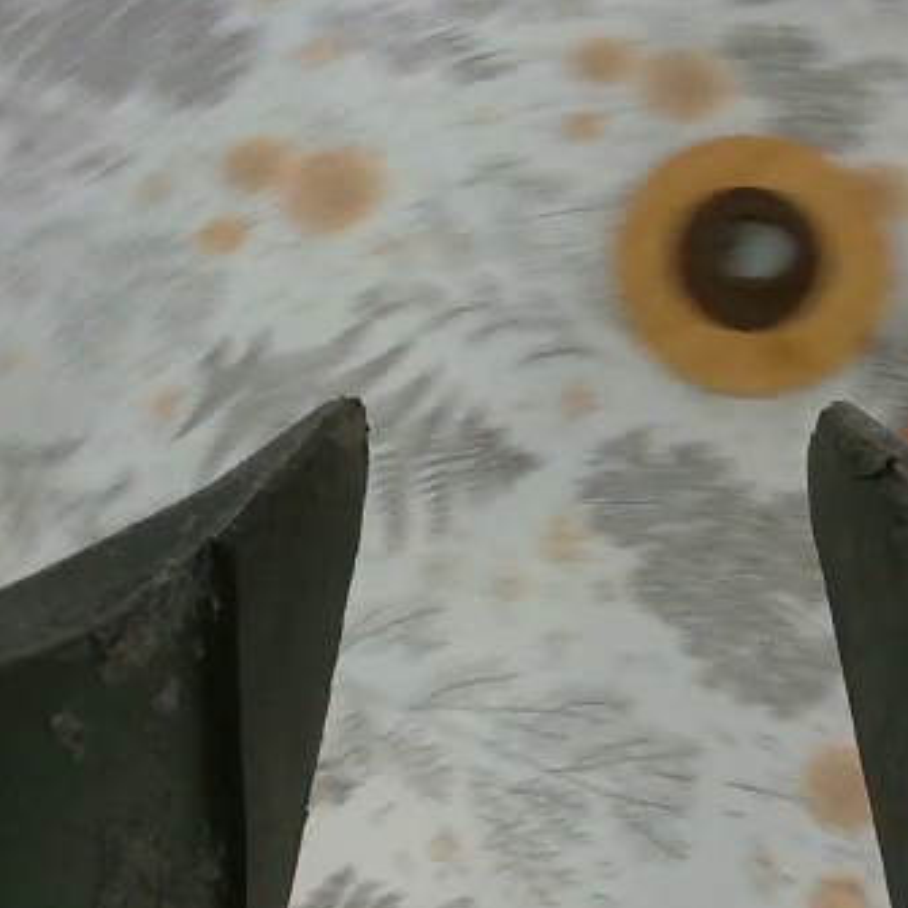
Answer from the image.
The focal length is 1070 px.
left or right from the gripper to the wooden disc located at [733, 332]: right
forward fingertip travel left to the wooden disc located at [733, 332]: 0.191 m
